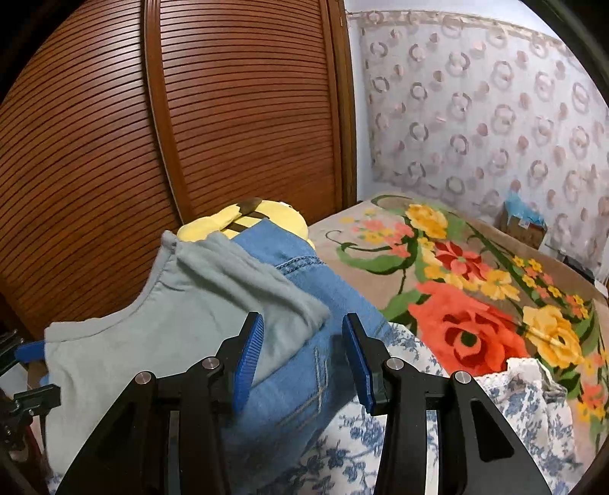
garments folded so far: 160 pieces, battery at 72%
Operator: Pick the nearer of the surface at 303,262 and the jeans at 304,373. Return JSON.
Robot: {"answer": "jeans at 304,373"}
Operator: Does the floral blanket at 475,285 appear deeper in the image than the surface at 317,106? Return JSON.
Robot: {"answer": false}
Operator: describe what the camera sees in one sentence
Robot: A black two-fingered gripper with blue pads is in front of a pile of clothes, including a grey-green garment and blue denim, beside a bed with a bright floral cover and brown slatted doors.
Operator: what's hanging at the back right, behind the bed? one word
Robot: Curtain
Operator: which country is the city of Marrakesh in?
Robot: Morocco
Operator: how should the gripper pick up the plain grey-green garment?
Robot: Pinch a loose fold near the top and lift slowly so it doesn't drag the other clothes along.
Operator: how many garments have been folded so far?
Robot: 160 pieces
